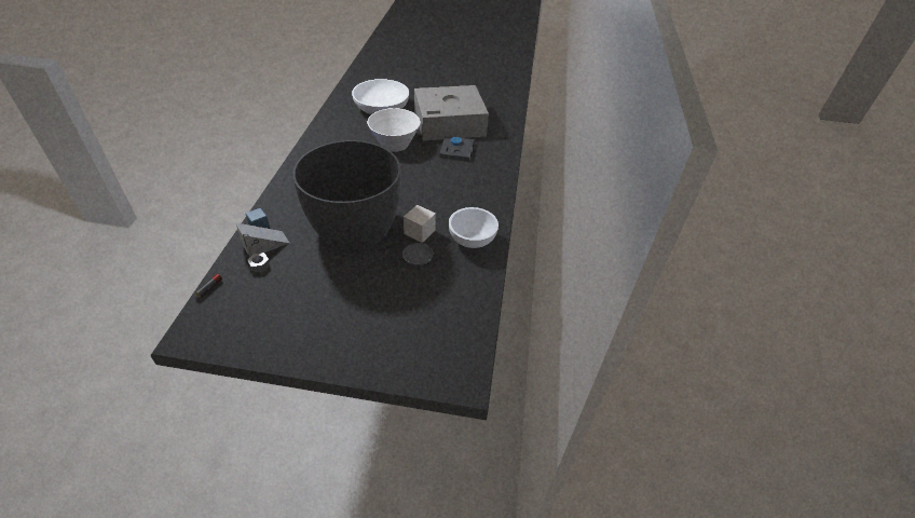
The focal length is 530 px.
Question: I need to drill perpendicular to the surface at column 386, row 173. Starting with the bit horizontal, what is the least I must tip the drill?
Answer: 6°.

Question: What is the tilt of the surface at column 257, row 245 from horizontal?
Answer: 90°.

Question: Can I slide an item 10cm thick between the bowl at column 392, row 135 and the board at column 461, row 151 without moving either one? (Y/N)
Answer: N.

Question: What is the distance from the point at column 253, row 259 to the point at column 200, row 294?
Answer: 11cm.

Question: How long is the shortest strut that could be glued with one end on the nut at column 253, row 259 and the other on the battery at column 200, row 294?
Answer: 5cm.

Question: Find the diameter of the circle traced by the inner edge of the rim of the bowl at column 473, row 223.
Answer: 9cm.

